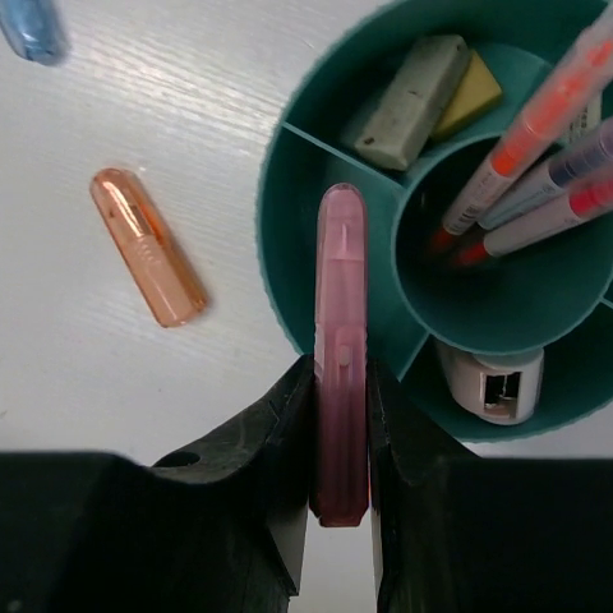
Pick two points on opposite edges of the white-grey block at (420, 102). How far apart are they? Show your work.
Actual size ≈ 2.1 cm
Edge pixels: (389, 84), (440, 114)
Size in pixels = √((440 - 389)² + (114 - 84)²) = 59 px
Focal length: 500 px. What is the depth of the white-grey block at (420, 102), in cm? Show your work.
Distance from the camera = focal length · actual size / size in pixels = 500 · 2.1 / 59 = 17.8 cm
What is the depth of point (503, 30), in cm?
17.7
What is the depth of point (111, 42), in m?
0.235
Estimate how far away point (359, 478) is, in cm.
11.6
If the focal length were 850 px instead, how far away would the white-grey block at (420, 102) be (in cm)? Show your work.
Distance from the camera = focal length · actual size / size in pixels = 850 · 2.1 / 59 = 30.3 cm
